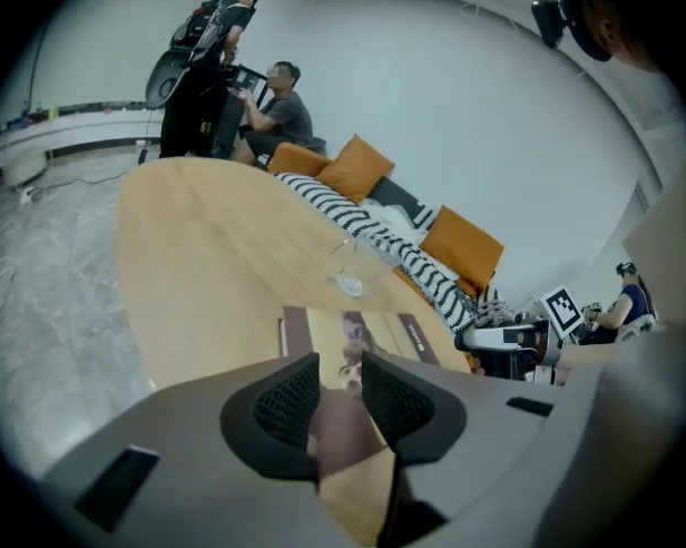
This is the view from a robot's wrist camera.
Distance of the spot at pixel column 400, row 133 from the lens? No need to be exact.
Around 1091 mm.
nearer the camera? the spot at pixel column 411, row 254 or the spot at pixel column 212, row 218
The spot at pixel column 212, row 218.
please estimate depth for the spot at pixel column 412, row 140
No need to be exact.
Around 1074 mm.
